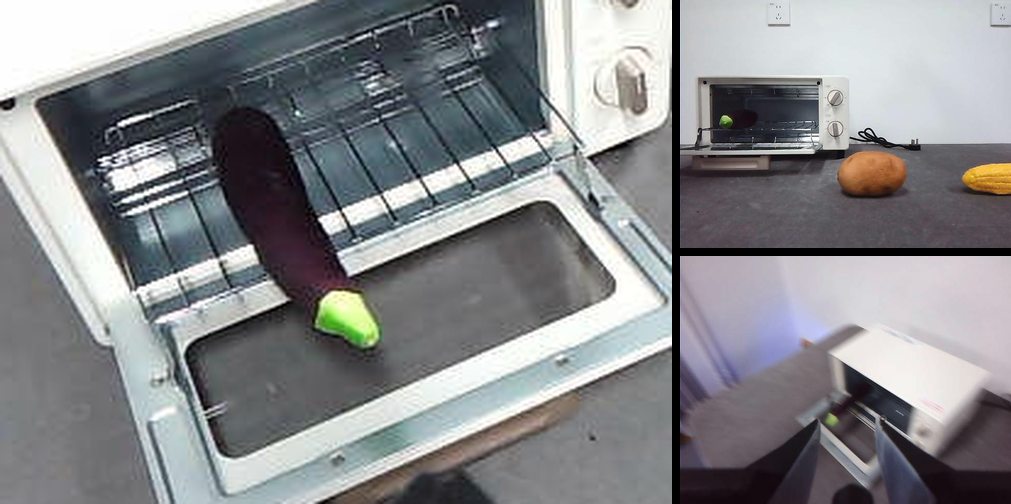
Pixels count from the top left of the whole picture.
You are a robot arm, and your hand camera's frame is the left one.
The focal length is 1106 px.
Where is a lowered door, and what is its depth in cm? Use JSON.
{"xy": [426, 341], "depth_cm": 62.7}
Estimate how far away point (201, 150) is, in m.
0.688
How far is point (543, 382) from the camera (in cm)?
54.4
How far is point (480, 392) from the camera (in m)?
0.547
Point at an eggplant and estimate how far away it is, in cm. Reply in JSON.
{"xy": [279, 221], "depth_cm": 54.6}
